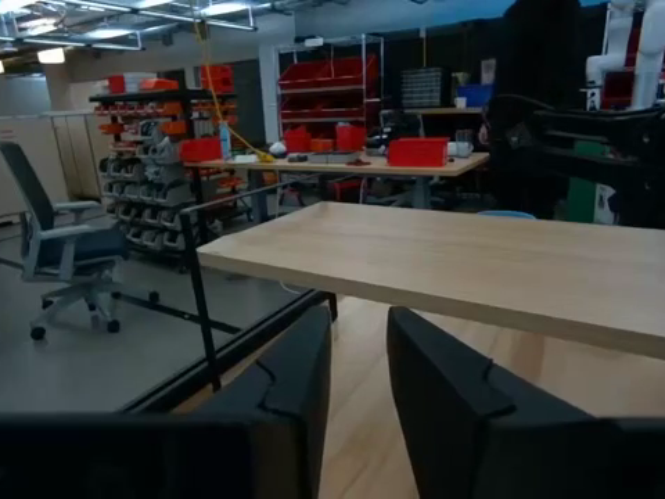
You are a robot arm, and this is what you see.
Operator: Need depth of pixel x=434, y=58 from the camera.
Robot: 14.2 feet
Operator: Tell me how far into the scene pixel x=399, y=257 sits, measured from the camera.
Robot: 1.1 feet
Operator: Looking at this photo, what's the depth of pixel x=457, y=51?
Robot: 13.9 feet
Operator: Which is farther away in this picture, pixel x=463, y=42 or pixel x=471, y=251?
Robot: pixel x=463, y=42
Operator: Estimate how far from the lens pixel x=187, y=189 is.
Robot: 11.6 feet
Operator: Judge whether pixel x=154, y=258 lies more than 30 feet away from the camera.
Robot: no
